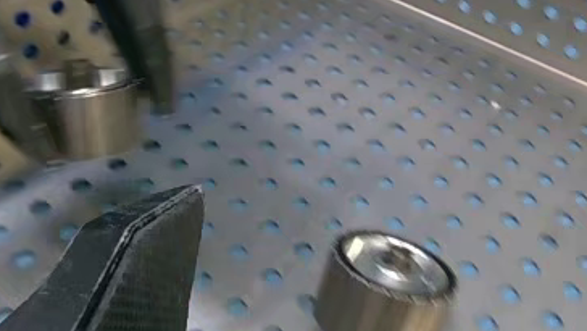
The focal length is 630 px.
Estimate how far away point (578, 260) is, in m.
0.21
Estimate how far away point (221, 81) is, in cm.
27.7
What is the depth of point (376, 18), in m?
0.33
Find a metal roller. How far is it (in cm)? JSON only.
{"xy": [386, 293], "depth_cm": 15.7}
